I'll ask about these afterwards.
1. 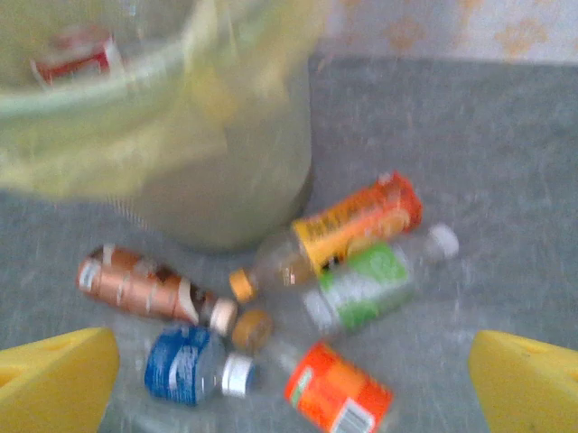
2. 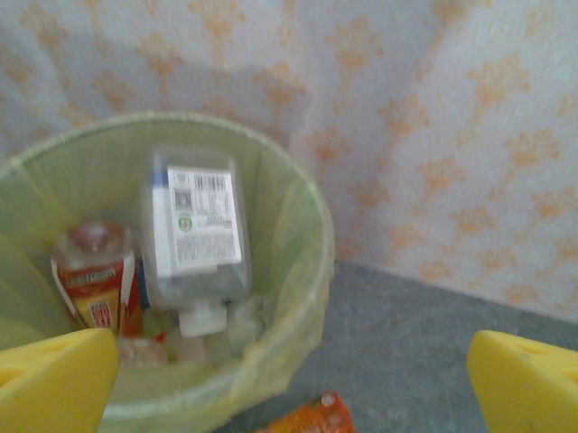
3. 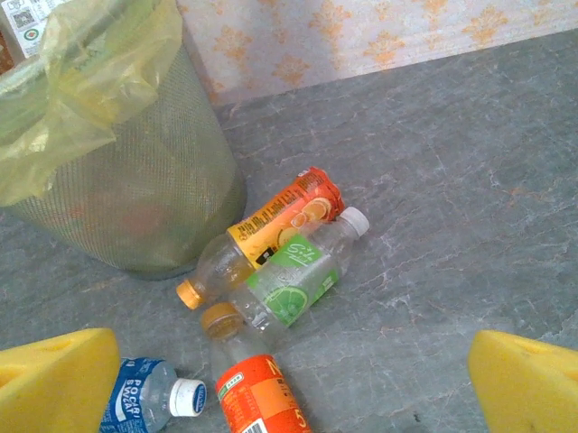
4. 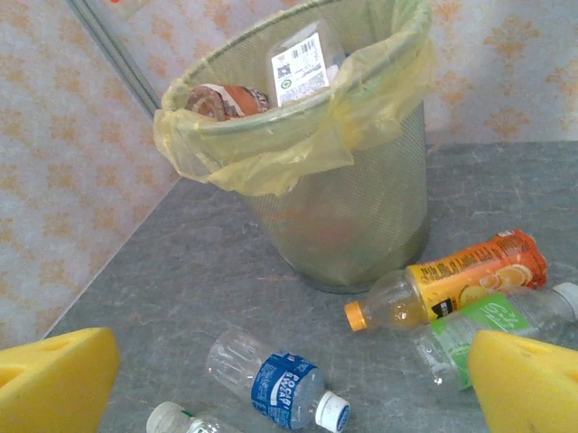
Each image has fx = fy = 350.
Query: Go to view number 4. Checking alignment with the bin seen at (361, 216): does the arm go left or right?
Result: right
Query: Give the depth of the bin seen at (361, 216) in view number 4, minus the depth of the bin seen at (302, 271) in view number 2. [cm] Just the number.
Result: 8.6
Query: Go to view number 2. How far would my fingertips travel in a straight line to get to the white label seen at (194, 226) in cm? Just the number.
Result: 22.6
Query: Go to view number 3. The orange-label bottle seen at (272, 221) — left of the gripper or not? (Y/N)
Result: Y
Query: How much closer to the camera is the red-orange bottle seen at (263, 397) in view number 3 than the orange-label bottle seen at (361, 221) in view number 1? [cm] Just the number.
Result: 6.0
